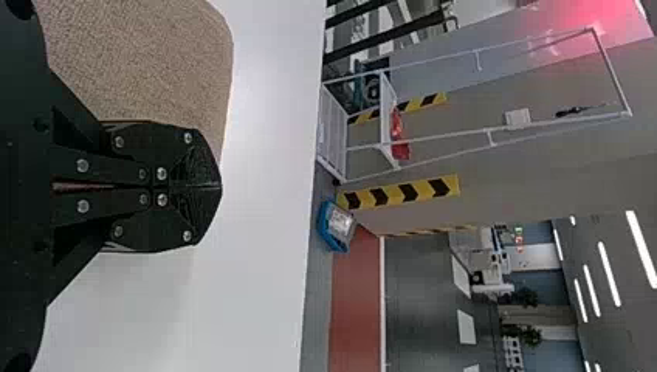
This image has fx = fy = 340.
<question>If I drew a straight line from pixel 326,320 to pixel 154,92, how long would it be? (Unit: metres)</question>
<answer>I get 1.997 metres.</answer>
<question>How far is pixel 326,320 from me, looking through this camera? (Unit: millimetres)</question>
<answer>Its depth is about 2005 millimetres.</answer>
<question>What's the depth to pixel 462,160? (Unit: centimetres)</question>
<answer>The camera is 195.1 centimetres from pixel 462,160.</answer>
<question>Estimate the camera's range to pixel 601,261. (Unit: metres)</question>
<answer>Close to 6.811 metres.</answer>
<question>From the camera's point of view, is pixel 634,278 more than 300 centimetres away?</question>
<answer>Yes.</answer>
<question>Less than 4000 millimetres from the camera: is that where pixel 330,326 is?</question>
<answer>Yes.</answer>
